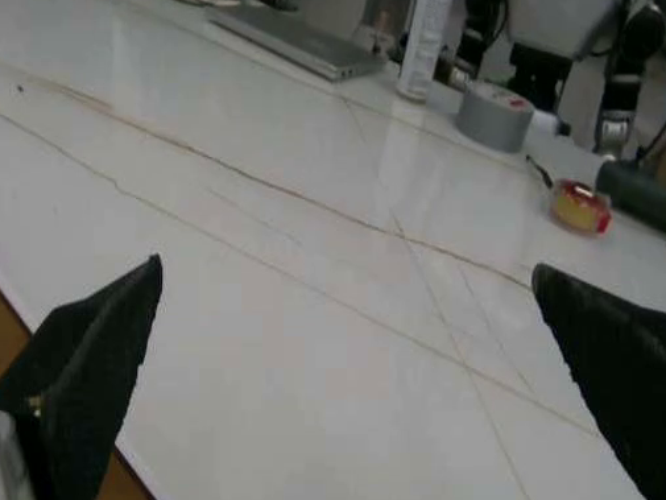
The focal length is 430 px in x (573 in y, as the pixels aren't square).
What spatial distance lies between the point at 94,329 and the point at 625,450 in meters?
0.114

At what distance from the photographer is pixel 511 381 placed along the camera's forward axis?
11.74 inches

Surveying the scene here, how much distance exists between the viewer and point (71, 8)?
2.233 ft

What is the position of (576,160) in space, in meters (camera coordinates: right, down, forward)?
(0.382, -0.105, 0.700)

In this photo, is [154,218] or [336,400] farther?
[154,218]

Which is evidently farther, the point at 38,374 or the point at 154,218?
the point at 154,218

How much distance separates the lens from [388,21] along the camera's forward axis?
2047mm

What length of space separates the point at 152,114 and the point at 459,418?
39.1 centimetres

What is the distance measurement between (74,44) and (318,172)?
0.388 m

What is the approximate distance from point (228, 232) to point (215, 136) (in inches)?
5.96

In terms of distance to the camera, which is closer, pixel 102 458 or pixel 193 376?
pixel 102 458

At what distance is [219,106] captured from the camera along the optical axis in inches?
20.56

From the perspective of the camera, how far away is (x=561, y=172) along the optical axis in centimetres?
64.0

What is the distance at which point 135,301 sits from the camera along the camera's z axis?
10.0 centimetres

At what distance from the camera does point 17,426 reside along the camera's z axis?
65mm

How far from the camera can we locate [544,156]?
67.6cm

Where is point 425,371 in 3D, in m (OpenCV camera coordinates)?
(0.060, 0.060, 0.284)

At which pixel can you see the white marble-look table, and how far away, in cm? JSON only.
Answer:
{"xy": [214, 116], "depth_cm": 49.7}
